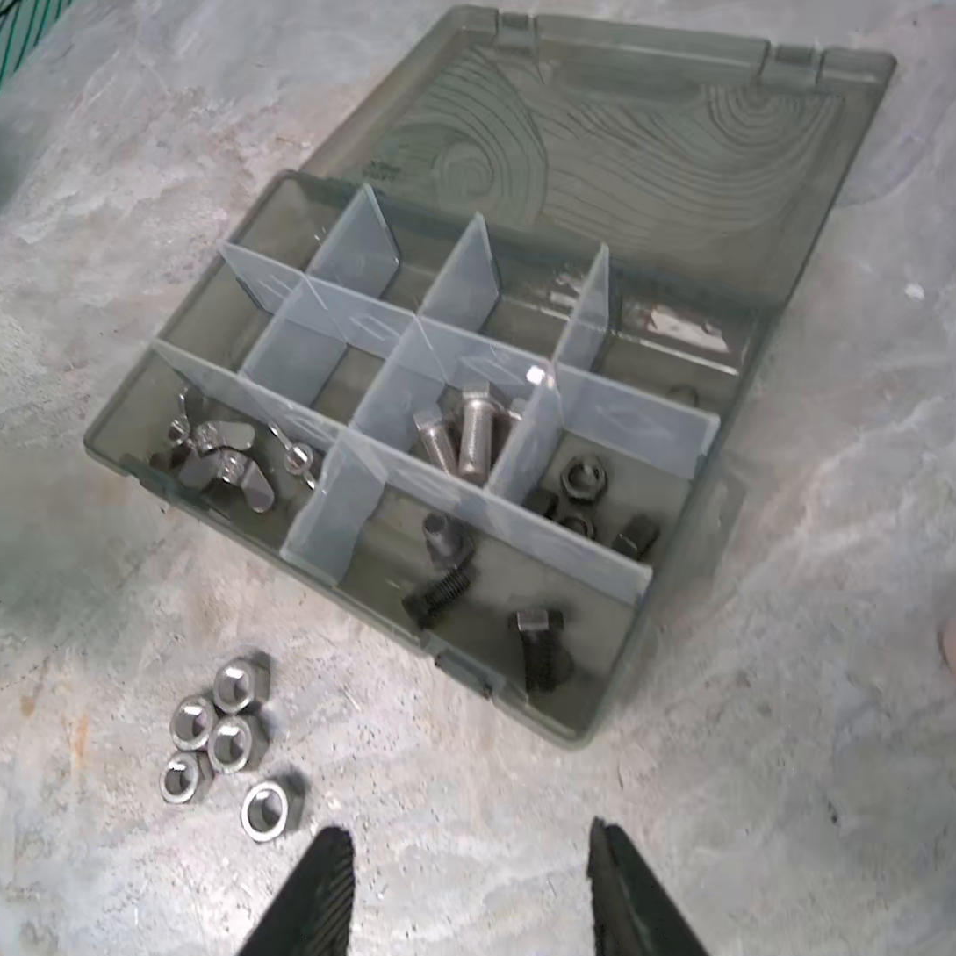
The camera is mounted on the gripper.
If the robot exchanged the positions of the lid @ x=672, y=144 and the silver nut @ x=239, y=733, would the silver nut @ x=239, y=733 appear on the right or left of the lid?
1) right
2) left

1

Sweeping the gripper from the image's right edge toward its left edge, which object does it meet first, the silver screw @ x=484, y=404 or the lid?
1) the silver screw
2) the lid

2

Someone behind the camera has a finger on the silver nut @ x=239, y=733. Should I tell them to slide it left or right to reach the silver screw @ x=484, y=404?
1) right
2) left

1

